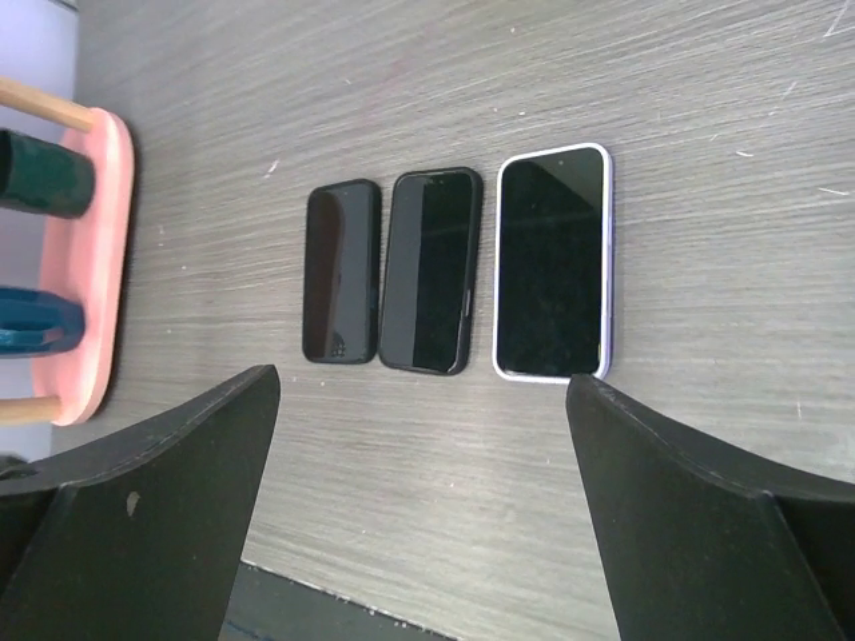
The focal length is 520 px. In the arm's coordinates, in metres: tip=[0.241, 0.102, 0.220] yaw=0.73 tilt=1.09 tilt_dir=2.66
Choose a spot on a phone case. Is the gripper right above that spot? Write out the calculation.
Phone case: pixel (464, 330)
Going straight down, the gripper lands at: (608, 380)
Gap right in the picture ≈ -0.093 m
Gap up in the picture ≈ 0.034 m
Picture right, in the arm's axes = (cos(yaw), sin(yaw)) = (cos(0.73), sin(0.73)) = (0.745, 0.667)
Picture up, in the arm's axes = (-sin(yaw), cos(yaw)) = (-0.667, 0.745)
Move = gap right × picture right + gap up × picture up = -0.093 × (0.745, 0.667) + 0.034 × (-0.667, 0.745) = (-0.092, -0.037) m
Goal = tip + move = (0.241, 0.102) + (-0.092, -0.037) = (0.149, 0.065) m
Distance to move = √((-0.092)² + (-0.037)²) = 0.099 m
Lined up (within 0.02 m)? 0.099 ≥ 0.02, so no
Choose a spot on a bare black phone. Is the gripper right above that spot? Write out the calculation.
Bare black phone: pixel (342, 212)
Going straight down, the gripper lands at: (608, 380)
Gap right in the picture ≈ -0.204 m
Gap up in the picture ≈ 0.135 m
Picture right, in the arm's axes = (cos(yaw), sin(yaw)) = (cos(0.73), sin(0.73)) = (0.745, 0.667)
Picture up, in the arm's axes = (-sin(yaw), cos(yaw)) = (-0.667, 0.745)
Move = gap right × picture right + gap up × picture up = -0.204 × (0.745, 0.667) + 0.135 × (-0.667, 0.745) = (-0.242, -0.035) m
Goal = tip + move = (0.241, 0.102) + (-0.242, -0.035) = (-0.001, 0.067) m
Distance to move = √((-0.242)² + (-0.035)²) = 0.245 m
Lined up (within 0.02 m)? 0.245 ≥ 0.02, so no
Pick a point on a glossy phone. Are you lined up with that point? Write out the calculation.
Glossy phone: pixel (429, 286)
Going straight down, the gripper lands at: (608, 380)
Gap right in the picture ≈ -0.121 m
Gap up in the picture ≈ 0.067 m
Picture right, in the arm's axes = (cos(yaw), sin(yaw)) = (cos(0.73), sin(0.73)) = (0.745, 0.667)
Picture up, in the arm's axes = (-sin(yaw), cos(yaw)) = (-0.667, 0.745)
Move = gap right × picture right + gap up × picture up = -0.121 × (0.745, 0.667) + 0.067 × (-0.667, 0.745) = (-0.135, -0.031) m
Goal = tip + move = (0.241, 0.102) + (-0.135, -0.031) = (0.106, 0.071) m
Distance to move = √((-0.135)² + (-0.031)²) = 0.139 m
Lined up (within 0.02 m)? 0.139 ≥ 0.02, so no
